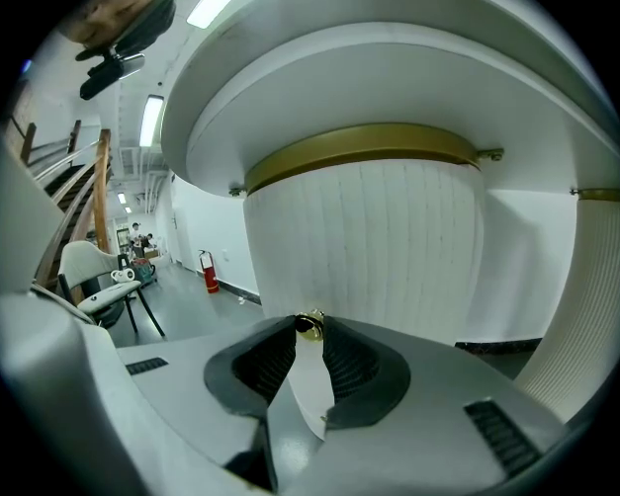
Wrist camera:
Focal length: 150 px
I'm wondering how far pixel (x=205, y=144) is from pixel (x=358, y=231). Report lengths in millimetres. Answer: 124 mm
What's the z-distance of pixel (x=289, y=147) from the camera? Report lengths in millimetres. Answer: 98 mm
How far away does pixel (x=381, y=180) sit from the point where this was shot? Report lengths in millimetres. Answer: 78 mm
